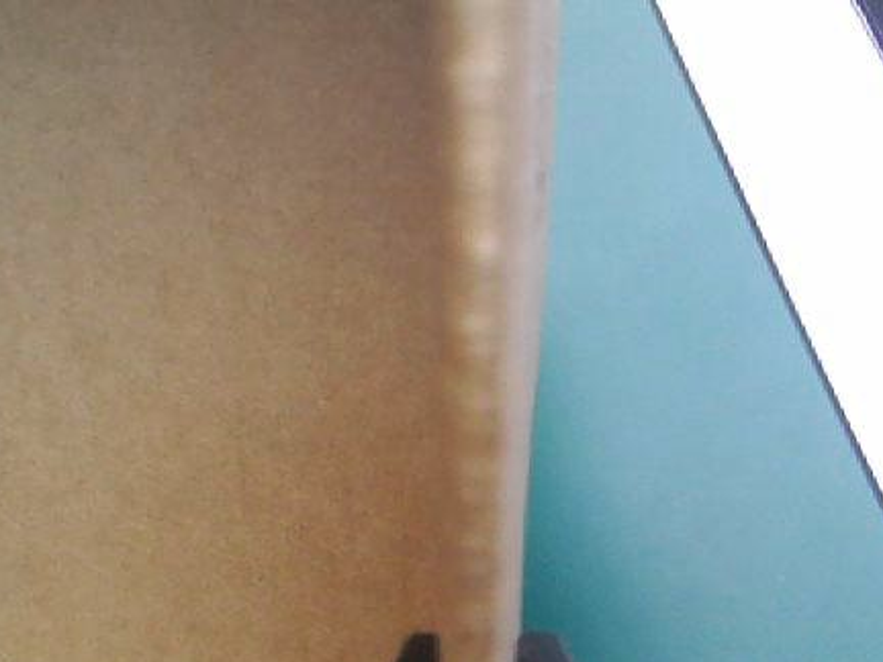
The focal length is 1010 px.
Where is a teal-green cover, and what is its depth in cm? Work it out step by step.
Location: (722, 573)
Edge pixels: (535, 626), (863, 474)
Size in the image = √((863 - 535)² + (626 - 474)²) = 362 px
Real size ≈ 10.4 cm
Distance = focal length · real size / size in the image = 1010 · 10.4 / 362 = 29.0 cm
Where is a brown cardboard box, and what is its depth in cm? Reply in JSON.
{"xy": [180, 270], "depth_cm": 17.0}
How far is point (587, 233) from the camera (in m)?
0.302
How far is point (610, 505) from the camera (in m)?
0.295
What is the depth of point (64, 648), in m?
0.206
